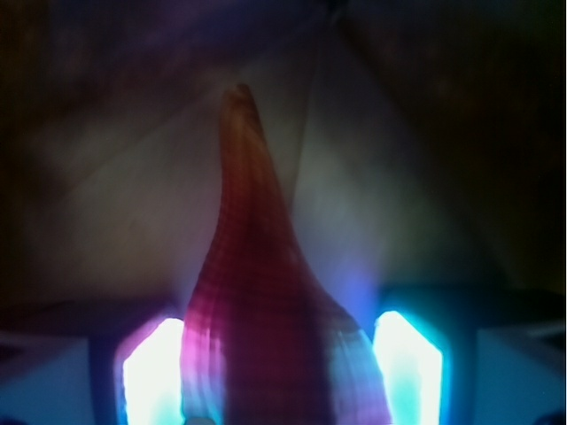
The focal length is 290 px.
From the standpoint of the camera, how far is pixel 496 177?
0.284ft

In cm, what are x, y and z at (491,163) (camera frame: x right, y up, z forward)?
(6.9, 1.7, 8.7)

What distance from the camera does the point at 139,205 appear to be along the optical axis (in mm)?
92

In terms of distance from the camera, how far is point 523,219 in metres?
0.086

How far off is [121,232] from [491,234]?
11.6 cm

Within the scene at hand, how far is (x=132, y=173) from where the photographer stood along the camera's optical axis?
0.093 meters

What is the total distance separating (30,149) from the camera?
9.3 cm

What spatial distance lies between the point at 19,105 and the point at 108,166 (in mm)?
39

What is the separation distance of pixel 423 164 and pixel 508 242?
3.8cm

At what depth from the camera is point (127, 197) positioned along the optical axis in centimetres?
9.3

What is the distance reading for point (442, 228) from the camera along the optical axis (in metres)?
0.086

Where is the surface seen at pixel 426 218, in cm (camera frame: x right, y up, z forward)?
(4.7, 0.0, 8.6)

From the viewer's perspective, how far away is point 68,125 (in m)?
0.093

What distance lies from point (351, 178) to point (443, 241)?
0.034 meters

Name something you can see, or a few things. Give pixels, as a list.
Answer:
- shell (266,319)
